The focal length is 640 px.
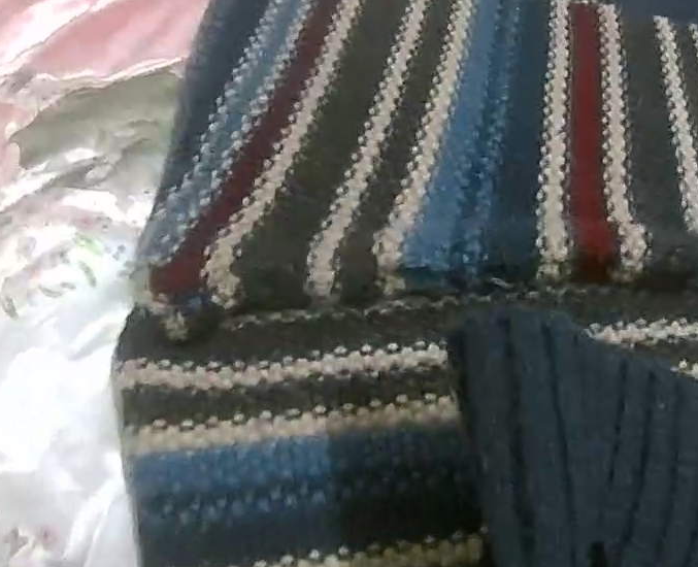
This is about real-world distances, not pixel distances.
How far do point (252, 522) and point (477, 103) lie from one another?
0.156m

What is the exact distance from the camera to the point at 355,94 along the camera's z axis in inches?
8.67

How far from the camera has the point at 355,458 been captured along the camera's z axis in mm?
151

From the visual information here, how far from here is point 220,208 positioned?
0.188m

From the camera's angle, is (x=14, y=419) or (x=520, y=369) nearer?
(x=520, y=369)

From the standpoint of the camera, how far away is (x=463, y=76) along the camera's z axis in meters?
0.225

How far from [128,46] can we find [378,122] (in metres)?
0.128

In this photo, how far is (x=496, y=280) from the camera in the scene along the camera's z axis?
18.1 centimetres

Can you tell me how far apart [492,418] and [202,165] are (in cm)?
12.8

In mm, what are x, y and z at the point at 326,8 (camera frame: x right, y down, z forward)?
(-16, -112, 244)

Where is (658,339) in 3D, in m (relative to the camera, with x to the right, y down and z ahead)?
(0.089, 0.015, 0.168)

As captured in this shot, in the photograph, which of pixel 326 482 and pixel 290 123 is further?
pixel 290 123

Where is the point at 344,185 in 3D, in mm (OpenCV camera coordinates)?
(-2, -31, 197)

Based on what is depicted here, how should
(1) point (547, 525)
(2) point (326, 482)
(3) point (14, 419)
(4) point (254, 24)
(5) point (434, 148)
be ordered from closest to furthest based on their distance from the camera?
1. (1) point (547, 525)
2. (2) point (326, 482)
3. (3) point (14, 419)
4. (5) point (434, 148)
5. (4) point (254, 24)

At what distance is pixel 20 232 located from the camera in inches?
8.04

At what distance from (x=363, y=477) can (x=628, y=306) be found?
0.309 feet

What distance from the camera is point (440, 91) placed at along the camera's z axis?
221 millimetres

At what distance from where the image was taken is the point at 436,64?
22.9 centimetres

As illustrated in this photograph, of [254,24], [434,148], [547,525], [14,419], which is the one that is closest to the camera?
[547,525]

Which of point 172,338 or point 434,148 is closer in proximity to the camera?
point 172,338

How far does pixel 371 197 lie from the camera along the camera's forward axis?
0.639ft

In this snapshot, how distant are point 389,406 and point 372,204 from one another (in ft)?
0.212

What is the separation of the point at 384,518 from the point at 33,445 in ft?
0.343
